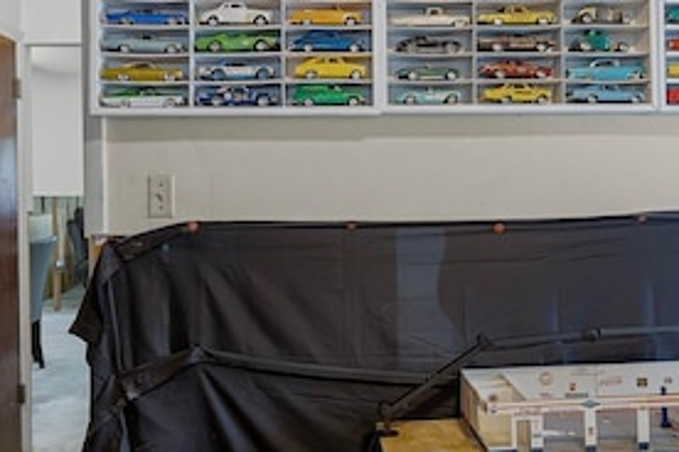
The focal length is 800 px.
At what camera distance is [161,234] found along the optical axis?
2.16 m

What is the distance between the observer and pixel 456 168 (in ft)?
7.52

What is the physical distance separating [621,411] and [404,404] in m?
0.56

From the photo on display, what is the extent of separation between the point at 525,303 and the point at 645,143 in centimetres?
60

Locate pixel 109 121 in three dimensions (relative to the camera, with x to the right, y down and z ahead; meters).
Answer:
(-0.65, -0.30, 2.26)

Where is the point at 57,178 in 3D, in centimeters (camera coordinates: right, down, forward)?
(-226, -39, 647)

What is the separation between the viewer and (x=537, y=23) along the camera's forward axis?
2.18 meters

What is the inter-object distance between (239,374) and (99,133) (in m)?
0.78

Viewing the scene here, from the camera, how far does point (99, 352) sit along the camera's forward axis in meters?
2.14

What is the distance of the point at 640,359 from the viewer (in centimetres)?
224

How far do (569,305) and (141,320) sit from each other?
118 centimetres

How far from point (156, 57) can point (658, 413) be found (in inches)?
65.0

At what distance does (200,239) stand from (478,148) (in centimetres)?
83

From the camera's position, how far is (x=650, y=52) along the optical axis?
2.18m

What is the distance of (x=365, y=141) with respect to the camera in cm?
228

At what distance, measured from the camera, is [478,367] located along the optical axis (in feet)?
7.26

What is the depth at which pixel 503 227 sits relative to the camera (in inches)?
88.1

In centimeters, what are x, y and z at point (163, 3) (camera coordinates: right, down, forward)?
(-48, -61, 217)
